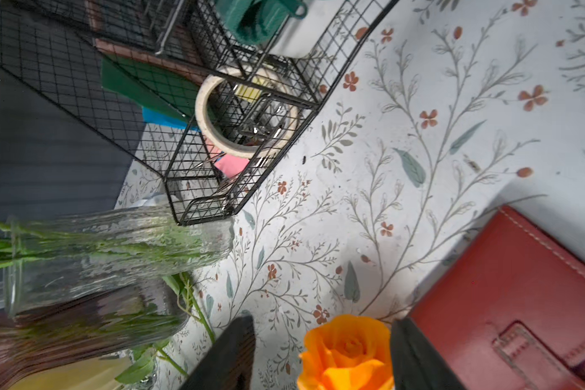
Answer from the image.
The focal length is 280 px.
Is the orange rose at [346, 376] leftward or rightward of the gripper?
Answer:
right
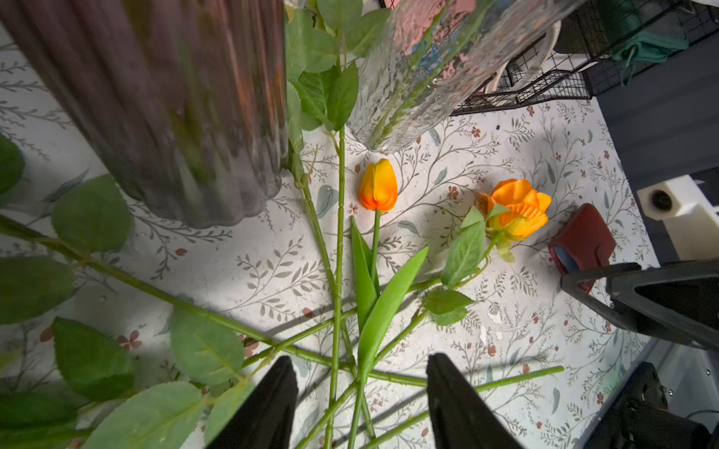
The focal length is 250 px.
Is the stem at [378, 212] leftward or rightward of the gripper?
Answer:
right
